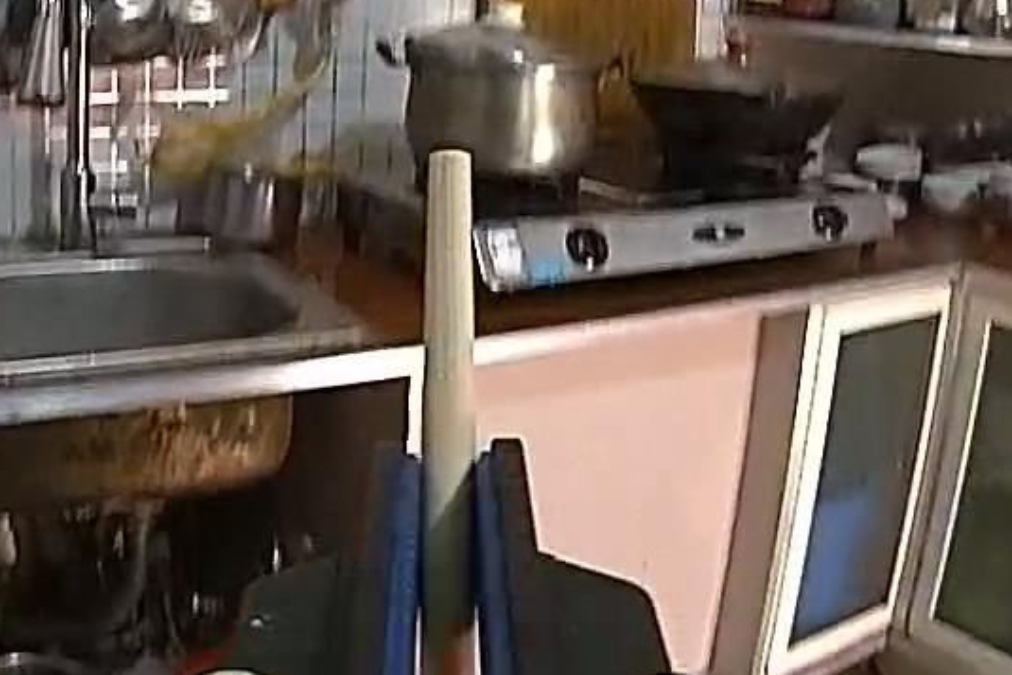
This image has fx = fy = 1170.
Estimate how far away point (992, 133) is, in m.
2.028
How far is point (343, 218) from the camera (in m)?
1.544
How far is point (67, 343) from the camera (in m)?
1.105
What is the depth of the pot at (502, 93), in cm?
141.4
